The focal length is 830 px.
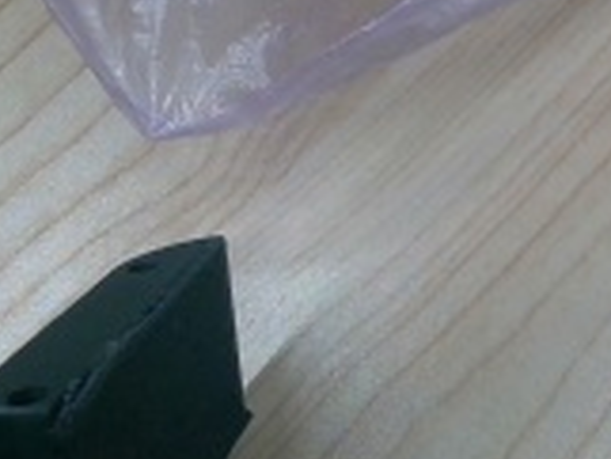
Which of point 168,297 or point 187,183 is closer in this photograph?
point 168,297

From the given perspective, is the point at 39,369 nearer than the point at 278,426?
Yes

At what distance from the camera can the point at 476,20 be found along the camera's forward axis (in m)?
0.130

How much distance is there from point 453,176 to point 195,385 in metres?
0.050

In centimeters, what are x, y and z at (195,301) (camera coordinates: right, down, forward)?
(-1.0, 0.7, 8.5)

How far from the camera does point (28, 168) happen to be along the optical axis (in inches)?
5.15

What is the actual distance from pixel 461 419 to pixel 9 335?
2.37 inches

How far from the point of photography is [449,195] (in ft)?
0.376

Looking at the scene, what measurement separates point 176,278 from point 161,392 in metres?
0.011

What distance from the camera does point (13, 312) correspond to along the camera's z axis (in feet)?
0.391

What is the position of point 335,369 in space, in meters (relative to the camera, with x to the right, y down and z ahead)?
(0.004, 0.018, 0.105)

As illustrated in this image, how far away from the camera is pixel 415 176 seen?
11.7cm

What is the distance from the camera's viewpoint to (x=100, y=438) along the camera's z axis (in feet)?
0.224

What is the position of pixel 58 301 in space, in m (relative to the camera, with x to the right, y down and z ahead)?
(-0.032, 0.010, 0.119)

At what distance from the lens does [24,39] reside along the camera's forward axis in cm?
14.4

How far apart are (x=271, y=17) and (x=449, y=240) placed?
0.163ft

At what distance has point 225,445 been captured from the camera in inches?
3.87

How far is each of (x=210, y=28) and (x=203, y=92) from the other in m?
0.013

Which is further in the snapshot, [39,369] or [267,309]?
[267,309]

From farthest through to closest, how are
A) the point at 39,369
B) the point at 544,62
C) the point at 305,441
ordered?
1. the point at 544,62
2. the point at 305,441
3. the point at 39,369

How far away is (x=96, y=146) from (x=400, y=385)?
0.194ft

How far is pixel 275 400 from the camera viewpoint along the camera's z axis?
0.344 feet

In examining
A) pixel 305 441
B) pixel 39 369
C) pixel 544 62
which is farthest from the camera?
pixel 544 62
